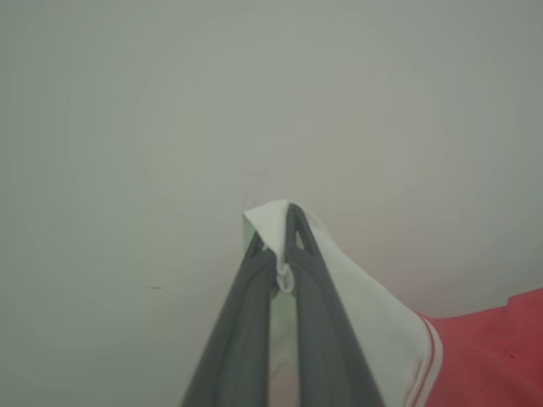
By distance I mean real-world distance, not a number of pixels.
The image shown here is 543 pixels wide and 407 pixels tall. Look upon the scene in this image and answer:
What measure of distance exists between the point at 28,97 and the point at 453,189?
0.48m

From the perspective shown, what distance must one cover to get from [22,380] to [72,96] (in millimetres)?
344

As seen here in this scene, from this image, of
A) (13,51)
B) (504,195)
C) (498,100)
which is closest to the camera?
(13,51)

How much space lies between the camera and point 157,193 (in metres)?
0.30

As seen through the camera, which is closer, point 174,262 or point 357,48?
point 357,48

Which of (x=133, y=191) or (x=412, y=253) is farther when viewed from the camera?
(x=412, y=253)

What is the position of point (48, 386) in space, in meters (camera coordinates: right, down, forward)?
(-0.272, 0.224, 0.344)

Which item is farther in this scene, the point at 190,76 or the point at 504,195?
the point at 504,195

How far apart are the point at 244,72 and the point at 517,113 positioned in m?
0.35

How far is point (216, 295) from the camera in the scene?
339 millimetres

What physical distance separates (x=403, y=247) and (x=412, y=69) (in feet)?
0.72

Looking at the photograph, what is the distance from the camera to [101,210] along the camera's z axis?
29.9cm

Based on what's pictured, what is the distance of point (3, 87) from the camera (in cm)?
25.9

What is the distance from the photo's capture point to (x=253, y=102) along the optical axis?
28.6cm

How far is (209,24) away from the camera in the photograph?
0.864 ft

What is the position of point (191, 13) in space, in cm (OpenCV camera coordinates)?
(-7.7, -18.1, 25.9)

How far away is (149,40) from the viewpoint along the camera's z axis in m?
0.26

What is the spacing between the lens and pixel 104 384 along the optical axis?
1.148 feet

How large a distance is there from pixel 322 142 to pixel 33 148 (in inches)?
11.47

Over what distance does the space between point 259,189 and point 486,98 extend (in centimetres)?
30.1

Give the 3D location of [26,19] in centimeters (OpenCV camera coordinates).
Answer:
(-22.3, -16.7, 24.6)

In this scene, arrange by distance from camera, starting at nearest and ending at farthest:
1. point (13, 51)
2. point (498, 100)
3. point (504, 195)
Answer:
point (13, 51)
point (498, 100)
point (504, 195)

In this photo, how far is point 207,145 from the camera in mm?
292
